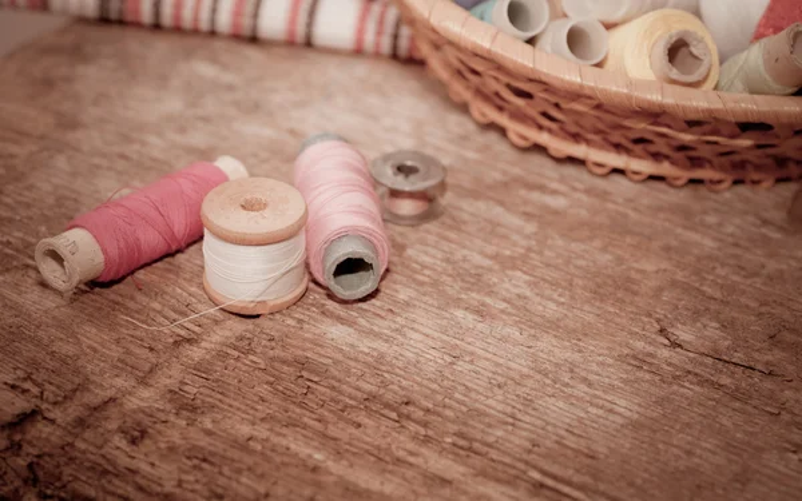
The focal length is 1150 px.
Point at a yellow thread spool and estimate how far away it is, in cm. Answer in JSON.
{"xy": [664, 50], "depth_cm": 35.8}
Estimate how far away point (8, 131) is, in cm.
38.9
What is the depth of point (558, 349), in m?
0.317
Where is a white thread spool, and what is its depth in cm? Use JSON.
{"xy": [254, 246], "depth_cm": 30.6}
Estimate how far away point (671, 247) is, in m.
0.359
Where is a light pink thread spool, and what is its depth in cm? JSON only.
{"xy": [333, 229], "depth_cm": 31.8}
